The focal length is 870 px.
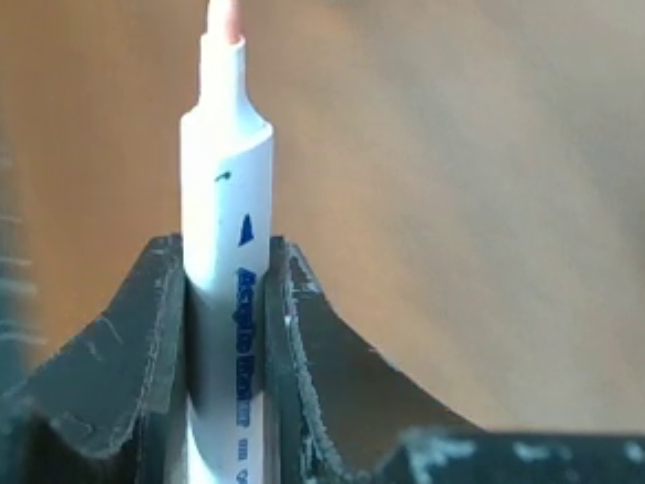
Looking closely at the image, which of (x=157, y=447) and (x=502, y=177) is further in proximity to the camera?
(x=502, y=177)

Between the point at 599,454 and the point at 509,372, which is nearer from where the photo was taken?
the point at 599,454

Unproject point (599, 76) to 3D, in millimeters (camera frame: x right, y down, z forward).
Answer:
(82, -50, 264)

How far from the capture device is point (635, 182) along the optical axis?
0.849 ft

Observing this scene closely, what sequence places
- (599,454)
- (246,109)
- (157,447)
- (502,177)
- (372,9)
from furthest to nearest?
(372,9)
(502,177)
(246,109)
(157,447)
(599,454)

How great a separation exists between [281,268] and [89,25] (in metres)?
0.284

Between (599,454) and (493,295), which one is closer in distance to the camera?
(599,454)

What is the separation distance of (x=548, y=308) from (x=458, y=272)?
3.0cm

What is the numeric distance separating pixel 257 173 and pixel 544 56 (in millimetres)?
183

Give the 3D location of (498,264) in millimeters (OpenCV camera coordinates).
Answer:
(54, 6, 278)

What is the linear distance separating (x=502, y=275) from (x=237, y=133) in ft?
0.596

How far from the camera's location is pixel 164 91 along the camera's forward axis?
35.0cm

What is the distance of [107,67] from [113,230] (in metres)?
0.072

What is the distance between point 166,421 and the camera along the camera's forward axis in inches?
3.39

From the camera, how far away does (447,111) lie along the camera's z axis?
28.8 cm

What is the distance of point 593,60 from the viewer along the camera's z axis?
0.265 m

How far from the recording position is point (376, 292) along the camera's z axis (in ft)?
0.981

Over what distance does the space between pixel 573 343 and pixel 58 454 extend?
9.48 inches

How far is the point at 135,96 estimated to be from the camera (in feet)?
1.174

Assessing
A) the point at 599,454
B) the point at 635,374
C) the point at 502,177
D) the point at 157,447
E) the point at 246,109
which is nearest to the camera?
the point at 599,454

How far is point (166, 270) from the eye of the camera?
0.125m

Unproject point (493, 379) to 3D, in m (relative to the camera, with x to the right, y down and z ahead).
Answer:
(0.052, 0.041, 0.278)

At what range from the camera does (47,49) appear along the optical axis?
387mm
